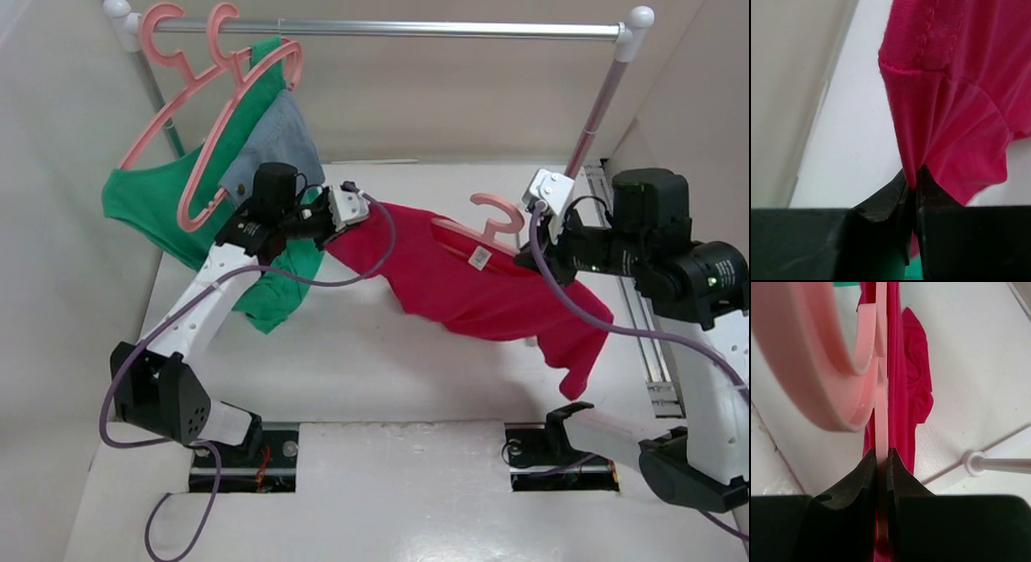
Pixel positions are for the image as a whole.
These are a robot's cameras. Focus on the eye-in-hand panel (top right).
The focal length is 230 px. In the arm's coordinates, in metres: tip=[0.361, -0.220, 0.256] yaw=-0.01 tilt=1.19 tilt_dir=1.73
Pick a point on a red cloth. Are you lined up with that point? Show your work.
Red cloth: at (969, 88)
Spot straight below the gripper: (978, 189)
Offset right in the picture ≈ 0.040 m, after correcting for the viewing angle (in raw pixels, the point is left of the landing spot)
Offset up in the picture ≈ 0.047 m
Picture right, in the arm's axes = (cos(yaw), sin(yaw)) = (cos(-0.01), sin(-0.01)) = (1.000, -0.010)
Picture up, in the arm's axes = (-sin(yaw), cos(yaw)) = (0.010, 1.000)
Move = offset right · picture right + offset up · picture up = 0.040 · (1.000, -0.010) + 0.047 · (0.010, 1.000) = (0.040, 0.047) m
New position = tip + move = (0.361, -0.220) + (0.040, 0.047) = (0.401, -0.173) m
Distance to move = √(0.040² + 0.047²) = 0.062 m
Lined up (within 0.02 m)? 0.062 ≥ 0.02, so no
